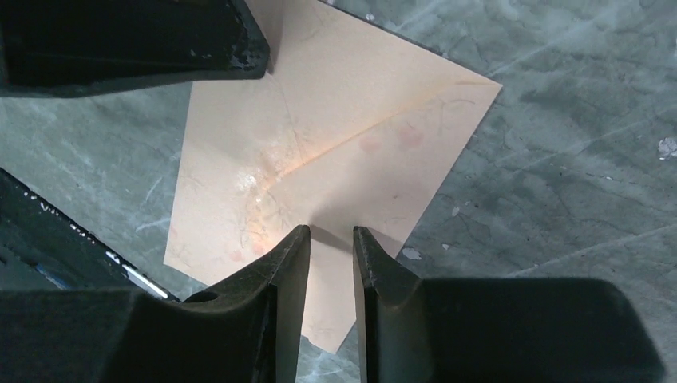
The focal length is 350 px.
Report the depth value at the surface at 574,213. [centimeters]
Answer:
Estimated at 12.5 cm.
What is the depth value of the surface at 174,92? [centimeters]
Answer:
About 15.4 cm from the camera.
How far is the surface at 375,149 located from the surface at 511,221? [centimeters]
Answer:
Around 6.0 cm, point to point.
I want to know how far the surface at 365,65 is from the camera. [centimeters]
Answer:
Depth: 12.4 cm.
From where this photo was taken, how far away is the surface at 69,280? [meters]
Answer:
Somewhere near 0.246 m.
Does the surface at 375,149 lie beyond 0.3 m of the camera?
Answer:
no
